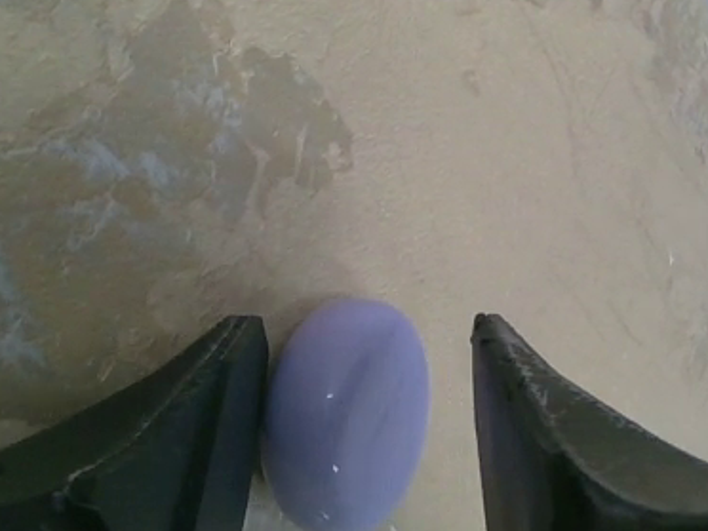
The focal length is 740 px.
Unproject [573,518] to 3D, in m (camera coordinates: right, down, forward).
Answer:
(0.019, 0.022, 0.065)

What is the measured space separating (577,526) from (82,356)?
0.10 meters

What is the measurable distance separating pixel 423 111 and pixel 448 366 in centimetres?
7.2

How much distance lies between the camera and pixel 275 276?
0.16m

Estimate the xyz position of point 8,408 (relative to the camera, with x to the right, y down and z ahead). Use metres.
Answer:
(-0.056, 0.023, 0.125)

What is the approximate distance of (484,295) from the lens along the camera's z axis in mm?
224

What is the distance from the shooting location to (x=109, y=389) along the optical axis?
0.452ft

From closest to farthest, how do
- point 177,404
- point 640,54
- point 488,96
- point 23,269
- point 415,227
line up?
point 177,404 < point 23,269 < point 415,227 < point 488,96 < point 640,54

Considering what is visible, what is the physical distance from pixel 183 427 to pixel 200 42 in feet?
0.27

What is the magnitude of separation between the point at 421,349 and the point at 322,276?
0.03 metres

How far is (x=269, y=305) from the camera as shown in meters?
0.16

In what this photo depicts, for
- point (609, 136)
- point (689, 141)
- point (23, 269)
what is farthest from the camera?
point (689, 141)

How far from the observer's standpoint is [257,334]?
0.14 metres

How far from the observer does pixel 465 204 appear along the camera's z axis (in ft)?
0.71

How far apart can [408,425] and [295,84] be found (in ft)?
0.26

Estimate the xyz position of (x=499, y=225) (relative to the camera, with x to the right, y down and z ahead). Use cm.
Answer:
(4.6, -1.3, 22.9)

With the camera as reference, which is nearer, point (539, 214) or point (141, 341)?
point (141, 341)

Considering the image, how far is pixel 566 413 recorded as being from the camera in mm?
92

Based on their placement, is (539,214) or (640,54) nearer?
(539,214)

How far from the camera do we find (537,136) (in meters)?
0.24

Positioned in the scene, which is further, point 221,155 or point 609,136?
point 609,136

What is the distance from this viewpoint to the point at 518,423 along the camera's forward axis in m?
0.09

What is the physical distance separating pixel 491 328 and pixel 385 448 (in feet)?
0.14
